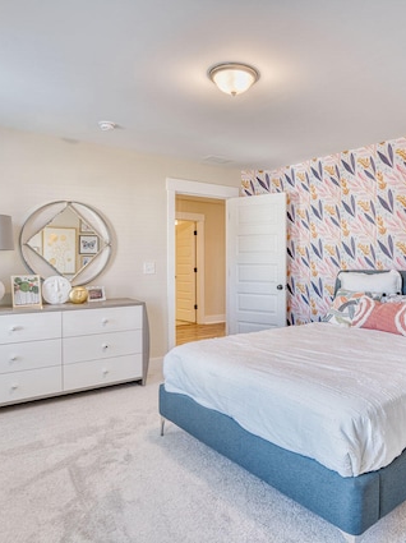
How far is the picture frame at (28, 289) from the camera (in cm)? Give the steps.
Opposite edges: (26, 274), (26, 308)
Real span ≈ 28.9 cm
Apparent span = 308 - 274 = 34 px
Focal length ≈ 400 px
Distance from the camera = focal length * real span / apparent span = 400 * 28.9 / 34 = 340.0 cm
